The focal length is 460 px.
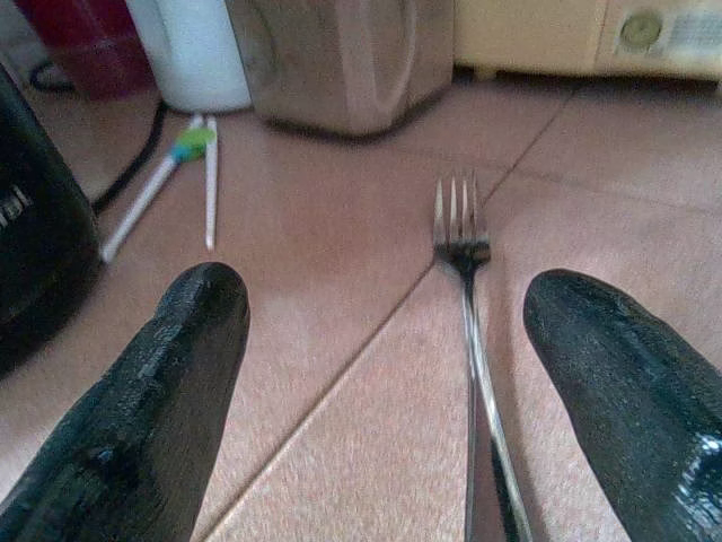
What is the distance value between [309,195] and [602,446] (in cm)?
19.5

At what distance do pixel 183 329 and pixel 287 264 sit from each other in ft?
0.430

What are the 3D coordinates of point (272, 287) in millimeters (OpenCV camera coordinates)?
(-40, 7, 196)

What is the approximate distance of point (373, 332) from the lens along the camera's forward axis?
0.172m

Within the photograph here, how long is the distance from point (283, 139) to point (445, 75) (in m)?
0.109

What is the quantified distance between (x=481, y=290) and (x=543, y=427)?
0.059m

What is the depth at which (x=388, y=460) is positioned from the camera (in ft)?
0.445

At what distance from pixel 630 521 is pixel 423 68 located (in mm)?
240

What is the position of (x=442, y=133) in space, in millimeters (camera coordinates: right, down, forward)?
(47, -83, 279)

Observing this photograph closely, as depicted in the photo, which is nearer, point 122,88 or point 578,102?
point 578,102

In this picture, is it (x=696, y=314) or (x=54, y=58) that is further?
(x=54, y=58)

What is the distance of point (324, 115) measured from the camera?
0.280 metres

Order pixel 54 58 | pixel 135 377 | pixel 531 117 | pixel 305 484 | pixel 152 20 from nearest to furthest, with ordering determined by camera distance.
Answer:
1. pixel 135 377
2. pixel 305 484
3. pixel 531 117
4. pixel 152 20
5. pixel 54 58

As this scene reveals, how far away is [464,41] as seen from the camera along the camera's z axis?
31.0 centimetres

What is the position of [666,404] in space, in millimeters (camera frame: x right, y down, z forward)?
(40, 18, 61)

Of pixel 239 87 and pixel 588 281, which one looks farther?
pixel 239 87

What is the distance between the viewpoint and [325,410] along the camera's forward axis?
0.494 feet

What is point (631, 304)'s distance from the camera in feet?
0.260

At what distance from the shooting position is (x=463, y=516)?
0.121 metres

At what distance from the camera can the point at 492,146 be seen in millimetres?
262

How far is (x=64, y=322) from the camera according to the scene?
192 mm

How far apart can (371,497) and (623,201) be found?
173 mm

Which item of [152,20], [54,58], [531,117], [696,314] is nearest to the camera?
[696,314]
